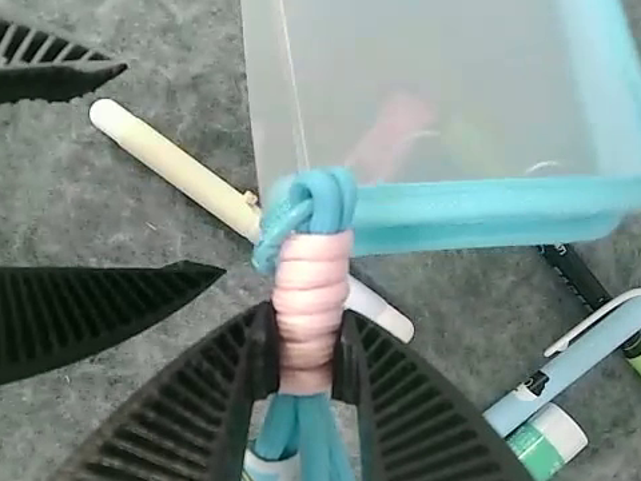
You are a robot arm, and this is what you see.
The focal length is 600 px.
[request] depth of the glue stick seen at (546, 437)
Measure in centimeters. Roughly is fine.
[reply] around 22 centimeters
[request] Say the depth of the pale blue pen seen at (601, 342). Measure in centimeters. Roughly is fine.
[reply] around 22 centimeters
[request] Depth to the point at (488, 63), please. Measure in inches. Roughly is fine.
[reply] around 9 inches
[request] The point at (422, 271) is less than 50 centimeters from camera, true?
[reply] yes
